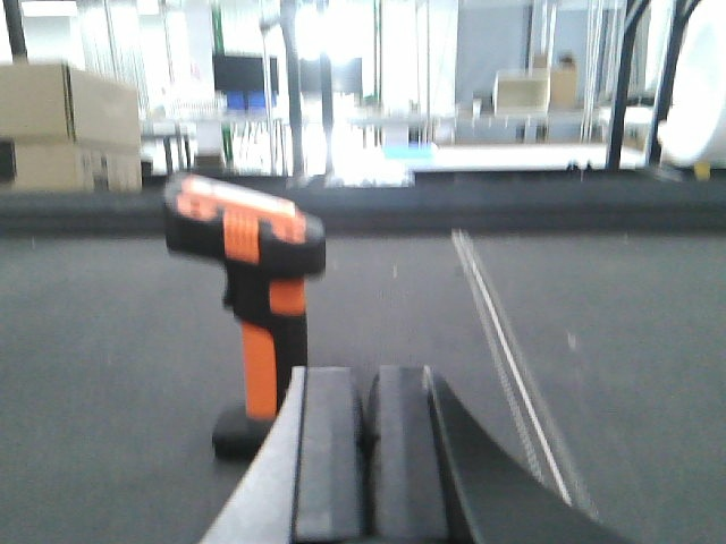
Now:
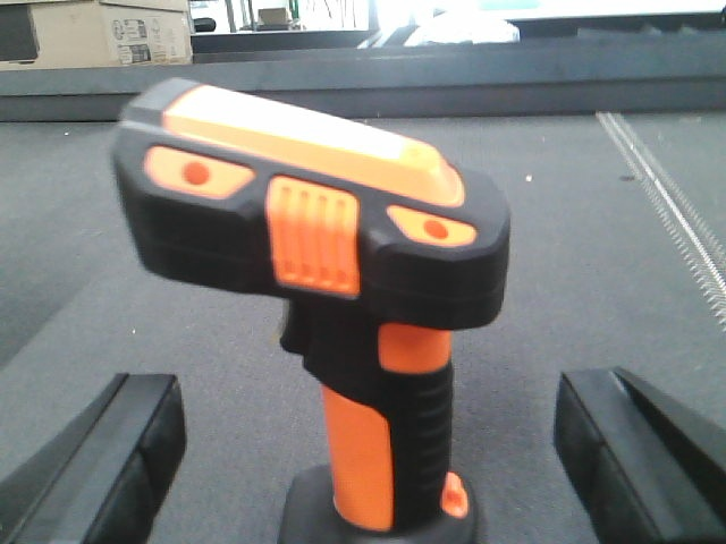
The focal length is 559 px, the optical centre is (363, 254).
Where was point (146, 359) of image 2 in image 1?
[118, 372]
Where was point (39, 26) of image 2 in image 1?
[19, 159]
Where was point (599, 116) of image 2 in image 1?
[453, 235]
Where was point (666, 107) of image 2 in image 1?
[498, 230]
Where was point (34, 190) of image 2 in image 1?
[12, 281]
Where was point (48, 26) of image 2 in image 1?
[27, 159]
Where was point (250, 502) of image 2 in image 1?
[191, 430]
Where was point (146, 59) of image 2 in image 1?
[105, 188]
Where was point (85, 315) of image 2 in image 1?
[69, 351]
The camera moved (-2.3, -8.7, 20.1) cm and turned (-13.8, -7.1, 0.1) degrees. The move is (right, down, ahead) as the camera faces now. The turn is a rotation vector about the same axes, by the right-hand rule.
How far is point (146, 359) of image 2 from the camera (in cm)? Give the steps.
In image 1: (118, 372)
Lens distortion: small
Without the rotation = (118, 372) rotated by (13.8, 7.1, -0.1) degrees = (201, 234)
Parallax in y = 234 - 359 = -125 px
Pixels from centre = 234 - 254 = -20 px
Depth = (focal length * move down - pixels from centre * move ahead) / parallax = (559 * (-8.7) - (-20) * 20.1) / (-125) = (-4863.3 - (-402)) / (-125) = -4461.3 / (-125) = 35.7 cm
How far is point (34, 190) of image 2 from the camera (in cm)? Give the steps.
In image 1: (12, 281)
Lens distortion: small
Without the rotation = (12, 281) rotated by (13.8, 7.1, -0.1) degrees = (97, 148)
Parallax in x = 97 - 34 = 63 px
Pixels from centre = 97 - 363 = -266 px
Depth = (focal length * move right - pixels from centre * move ahead) / parallax = (559 * (-2.3) - (-266) * 20.1) / 63 = (-1285.7 - (-5346.6)) / 63 = 4060.9 / 63 = 64.5 cm
